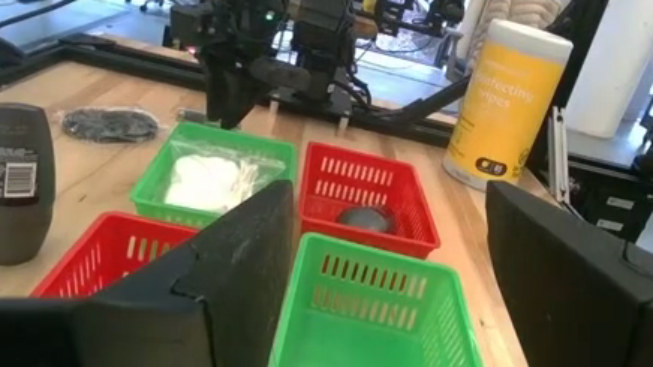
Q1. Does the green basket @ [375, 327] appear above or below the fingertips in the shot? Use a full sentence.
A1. The green basket @ [375, 327] appears below the fingertips in the shot.

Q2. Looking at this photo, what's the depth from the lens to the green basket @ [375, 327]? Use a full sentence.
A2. The estimated depth of the green basket @ [375, 327] from the camera is 350 mm.

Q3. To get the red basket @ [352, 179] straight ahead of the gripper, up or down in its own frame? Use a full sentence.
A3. For pointing at the red basket @ [352, 179], the required vertical shift in the tool frame is down.

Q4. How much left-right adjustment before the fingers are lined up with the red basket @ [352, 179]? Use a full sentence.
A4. In the left-right direction, the red basket @ [352, 179] is displaced from the claw by 13 mm to the left.

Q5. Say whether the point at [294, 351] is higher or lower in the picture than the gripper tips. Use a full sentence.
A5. The point at [294, 351] is lower in the picture.

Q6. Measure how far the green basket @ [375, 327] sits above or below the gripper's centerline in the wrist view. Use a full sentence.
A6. In the wrist view, the vertical jog that puts the tool tip in line with the green basket @ [375, 327] is 207 mm down.

